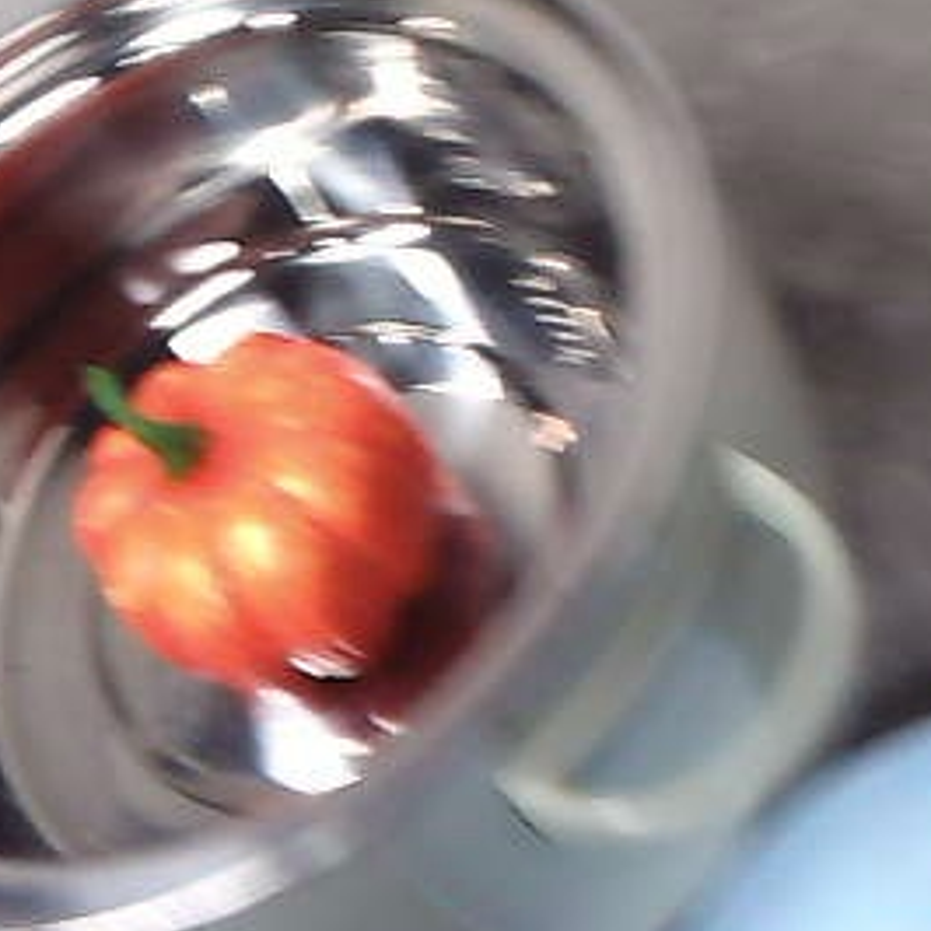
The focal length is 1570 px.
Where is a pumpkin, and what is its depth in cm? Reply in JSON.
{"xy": [257, 502], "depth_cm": 33.3}
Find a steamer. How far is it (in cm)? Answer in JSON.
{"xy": [705, 722], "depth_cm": 28.2}
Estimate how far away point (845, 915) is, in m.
0.340
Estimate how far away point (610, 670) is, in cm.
26.6
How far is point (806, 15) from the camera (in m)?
0.488
